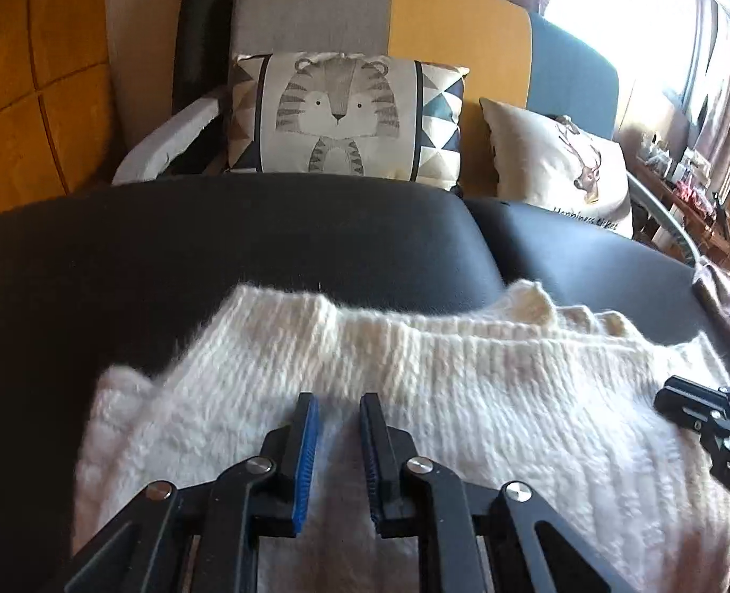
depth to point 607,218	67.1 cm.
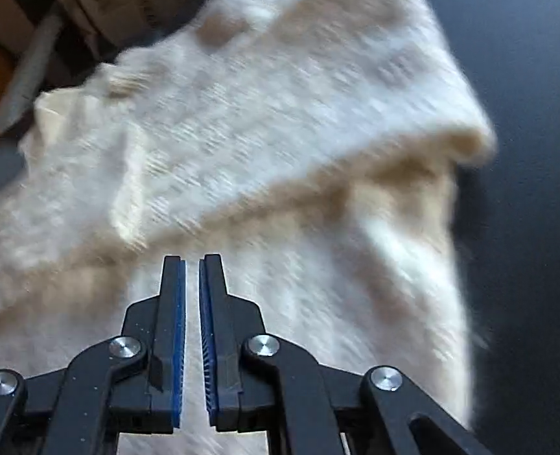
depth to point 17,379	6.2 cm.
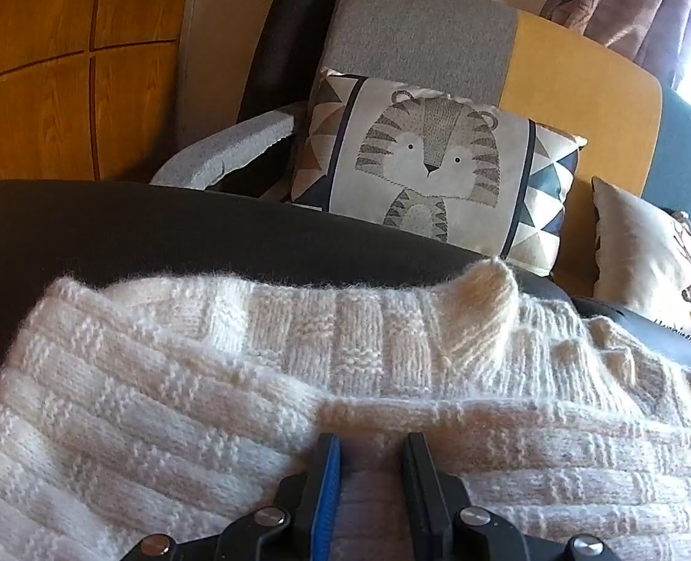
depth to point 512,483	9.8 cm.
